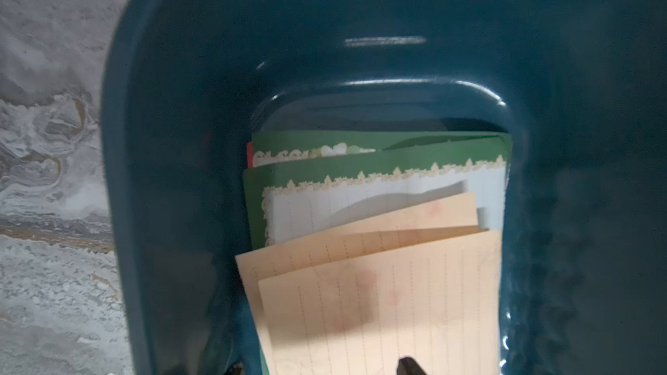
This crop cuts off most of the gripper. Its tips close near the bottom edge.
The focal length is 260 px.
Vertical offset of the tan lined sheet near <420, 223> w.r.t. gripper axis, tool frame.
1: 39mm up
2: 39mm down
1
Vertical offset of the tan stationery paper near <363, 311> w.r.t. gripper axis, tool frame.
6mm up
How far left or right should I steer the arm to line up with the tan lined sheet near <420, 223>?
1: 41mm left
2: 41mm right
2
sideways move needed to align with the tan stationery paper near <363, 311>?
18mm right
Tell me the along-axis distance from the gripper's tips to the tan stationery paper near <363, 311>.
21mm
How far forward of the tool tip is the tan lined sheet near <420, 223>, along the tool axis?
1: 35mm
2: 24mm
1
